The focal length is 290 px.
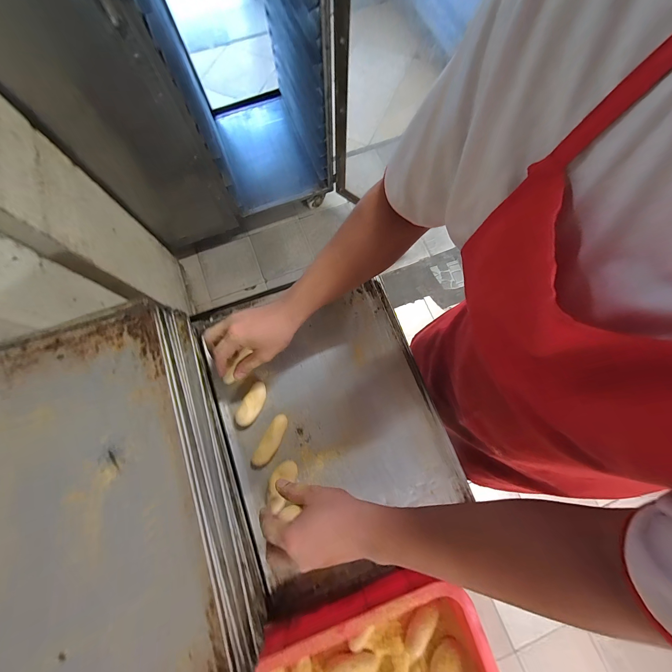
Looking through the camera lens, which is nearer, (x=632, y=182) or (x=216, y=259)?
(x=632, y=182)

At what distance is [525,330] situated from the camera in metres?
0.20

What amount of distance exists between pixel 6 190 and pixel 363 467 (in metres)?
0.96

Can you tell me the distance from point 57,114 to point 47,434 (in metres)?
1.02

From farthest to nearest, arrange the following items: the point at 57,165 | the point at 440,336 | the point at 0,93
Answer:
the point at 57,165
the point at 0,93
the point at 440,336

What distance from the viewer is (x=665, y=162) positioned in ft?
0.46

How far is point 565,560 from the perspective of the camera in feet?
0.82

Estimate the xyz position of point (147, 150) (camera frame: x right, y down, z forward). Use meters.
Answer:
(-0.668, -0.656, 1.018)

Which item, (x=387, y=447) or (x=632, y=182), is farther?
(x=387, y=447)

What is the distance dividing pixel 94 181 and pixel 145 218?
0.25 m

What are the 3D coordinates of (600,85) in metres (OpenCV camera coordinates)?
(0.144, -0.137, 0.157)

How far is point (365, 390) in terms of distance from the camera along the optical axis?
0.51 meters

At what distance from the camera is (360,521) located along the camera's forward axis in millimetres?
315

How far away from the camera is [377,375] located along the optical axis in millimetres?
514

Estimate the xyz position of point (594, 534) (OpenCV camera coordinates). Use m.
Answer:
(0.223, 0.171, 0.248)

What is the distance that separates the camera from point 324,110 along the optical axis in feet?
3.85

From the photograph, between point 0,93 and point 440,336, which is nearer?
point 440,336

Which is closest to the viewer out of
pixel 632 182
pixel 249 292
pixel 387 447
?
pixel 632 182

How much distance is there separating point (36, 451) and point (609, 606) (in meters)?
0.59

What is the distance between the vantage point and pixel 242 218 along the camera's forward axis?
1.53 metres

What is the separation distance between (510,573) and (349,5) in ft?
4.15

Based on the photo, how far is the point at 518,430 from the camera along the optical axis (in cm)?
31.8

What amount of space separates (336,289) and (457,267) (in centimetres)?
134.3
